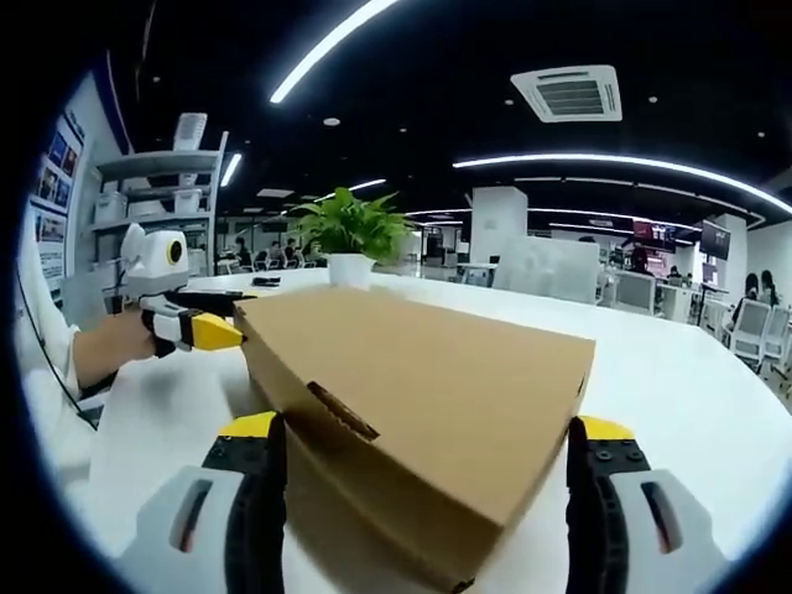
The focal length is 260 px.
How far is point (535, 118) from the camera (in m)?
2.275
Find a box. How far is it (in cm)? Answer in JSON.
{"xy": [430, 411], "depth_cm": 8.9}
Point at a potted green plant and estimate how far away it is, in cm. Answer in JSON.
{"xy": [359, 234], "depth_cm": 73.0}
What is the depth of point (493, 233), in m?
5.117
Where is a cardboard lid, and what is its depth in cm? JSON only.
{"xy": [465, 396], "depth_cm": 9.8}
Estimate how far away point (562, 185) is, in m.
4.328
